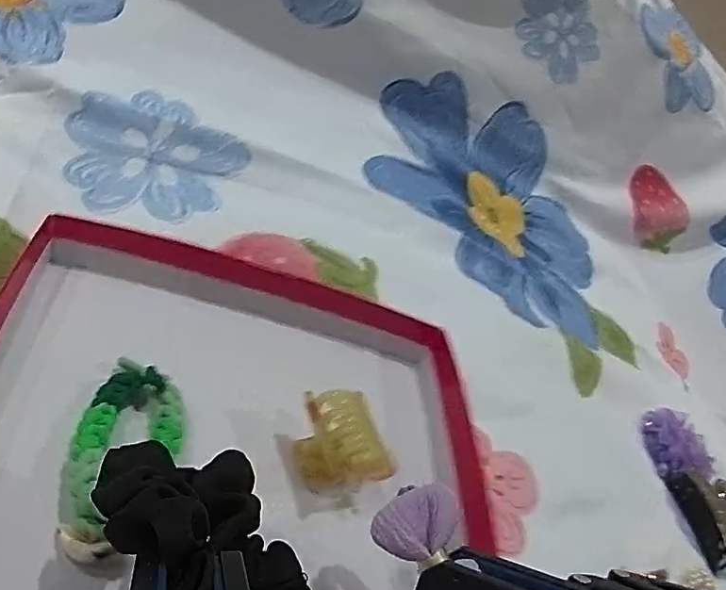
<question>distance camera the spot at 391,251
A) 0.377 m
B) 0.579 m</question>
<answer>A)</answer>
<question>What distance is the spot at 96,236 from the camera at?
A) 0.256 m
B) 0.435 m</question>
<answer>A)</answer>
<question>depth of the spot at 581,505
A) 0.093 m
B) 0.173 m
C) 0.321 m
D) 0.597 m</question>
<answer>C)</answer>
<question>How far into the scene is the spot at 463,55, counting from the camera?
A) 0.919 m
B) 0.496 m</question>
<answer>B)</answer>
<question>Is the spot at 226,509 nearer to the point the photo was taken from than the spot at 537,169?
A) Yes
B) No</question>
<answer>A)</answer>
